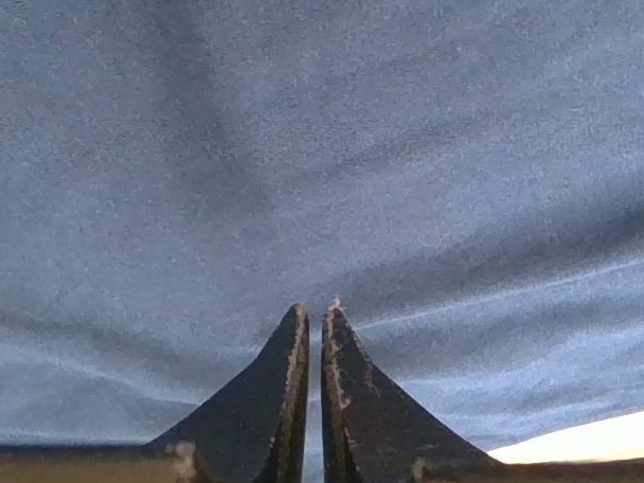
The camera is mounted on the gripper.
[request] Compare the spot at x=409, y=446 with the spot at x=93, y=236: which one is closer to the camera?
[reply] spot at x=409, y=446
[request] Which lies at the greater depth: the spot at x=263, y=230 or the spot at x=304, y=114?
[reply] spot at x=263, y=230
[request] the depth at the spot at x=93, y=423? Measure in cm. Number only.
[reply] 23.0
